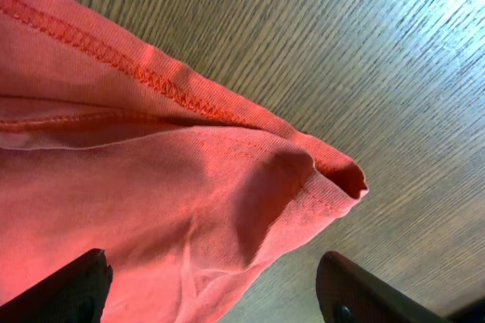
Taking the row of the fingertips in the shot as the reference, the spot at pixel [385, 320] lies below it.
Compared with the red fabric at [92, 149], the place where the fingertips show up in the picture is lower.
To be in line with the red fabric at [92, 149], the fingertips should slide 5.2 centimetres left.
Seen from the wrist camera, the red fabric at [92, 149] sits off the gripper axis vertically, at 1.9 centimetres up.
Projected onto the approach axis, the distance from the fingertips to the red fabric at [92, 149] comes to 4.6 centimetres.
